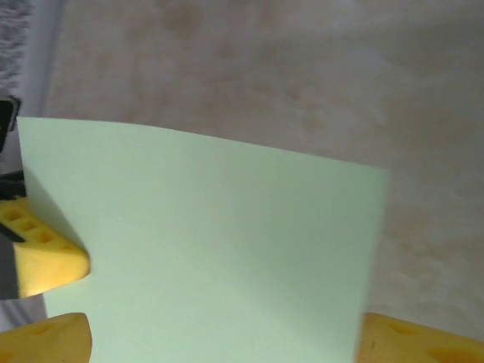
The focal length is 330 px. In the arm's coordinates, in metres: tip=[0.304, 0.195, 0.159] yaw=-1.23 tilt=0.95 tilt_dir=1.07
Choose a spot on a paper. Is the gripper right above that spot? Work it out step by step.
Paper: at (231, 249)
Spot straight below the gripper: (386, 298)
Error right in the picture ≈ -0.020 m
Error up in the picture ≈ 0.025 m
Picture right, in the arm's axes = (cos(yaw), sin(yaw)) = (cos(-1.23), sin(-1.23)) = (0.334, -0.942)
Picture up, in the arm's axes = (-sin(yaw), cos(yaw)) = (0.942, 0.334)
Move = error right * picture right + error up * picture up = -0.020 * (0.334, -0.942) + 0.025 * (0.942, 0.334) = (0.017, 0.027) m
Goal = tip + move = (0.304, 0.195) + (0.017, 0.027) = (0.321, 0.222) m
Distance to move = sqrt(0.017^2 + 0.027^2) = 0.032 m
Lined up (within 0.02 m)? 0.032 >= 0.02, so no
